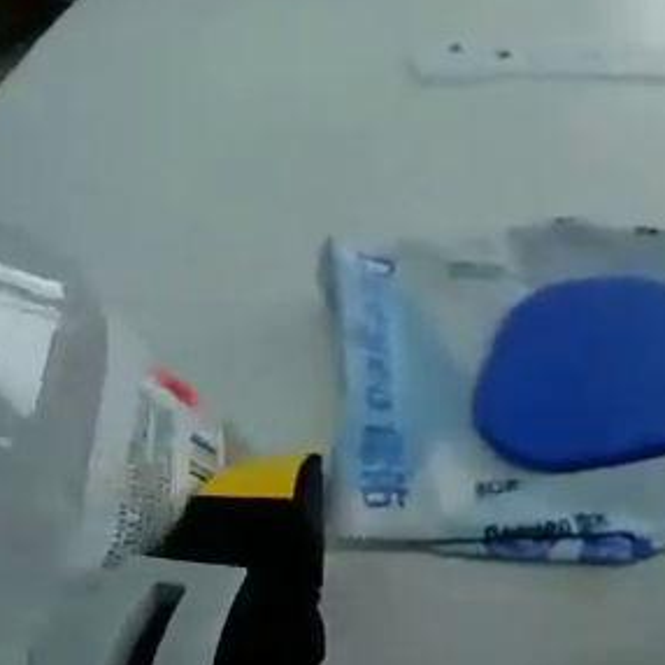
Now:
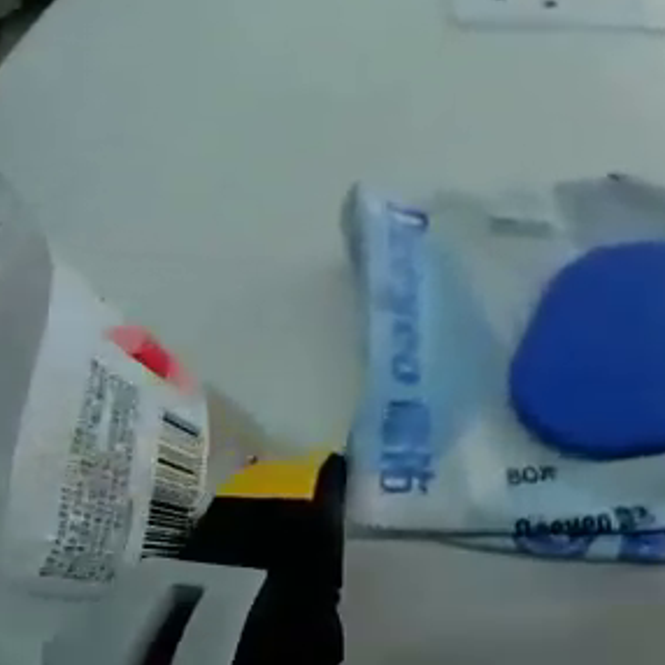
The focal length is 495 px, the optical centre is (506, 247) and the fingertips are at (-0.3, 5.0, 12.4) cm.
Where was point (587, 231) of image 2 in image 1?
[536, 272]
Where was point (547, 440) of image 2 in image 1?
[509, 457]
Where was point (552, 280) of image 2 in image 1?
[505, 317]
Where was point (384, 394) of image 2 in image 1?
[361, 420]
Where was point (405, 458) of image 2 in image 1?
[382, 476]
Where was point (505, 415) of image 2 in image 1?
[470, 436]
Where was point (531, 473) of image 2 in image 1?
[496, 485]
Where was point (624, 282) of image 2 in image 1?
[572, 316]
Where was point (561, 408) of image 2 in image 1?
[520, 429]
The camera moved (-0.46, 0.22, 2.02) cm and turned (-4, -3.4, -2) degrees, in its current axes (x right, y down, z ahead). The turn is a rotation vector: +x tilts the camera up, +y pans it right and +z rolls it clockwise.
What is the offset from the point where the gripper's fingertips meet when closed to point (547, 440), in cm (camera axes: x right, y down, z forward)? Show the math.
In image 1: (509, 457)
Lens distortion: too large to triangulate
Depth by eye ≈ 13.7 cm
Right of the camera ≈ 1.2 cm
Down from the camera ≈ 5.7 cm
From the fingertips = (right, down, depth) - fingertips = (1.2, 5.7, 13.7) - (-0.3, 5.0, 12.4) = (1.5, 0.7, 1.3) cm
If I closed now, would that point be between the fingertips? maybe
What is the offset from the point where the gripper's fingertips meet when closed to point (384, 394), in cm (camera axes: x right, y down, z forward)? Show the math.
In image 1: (361, 420)
Lens distortion: too large to triangulate
Depth by eye ≈ 13.0 cm
Right of the camera ≈ -3.4 cm
Down from the camera ≈ 4.1 cm
From the fingertips = (right, down, depth) - fingertips = (-3.4, 4.1, 13.0) - (-0.3, 5.0, 12.4) = (-3.1, -0.9, 0.6) cm
If I closed now, would that point be between the fingertips? maybe
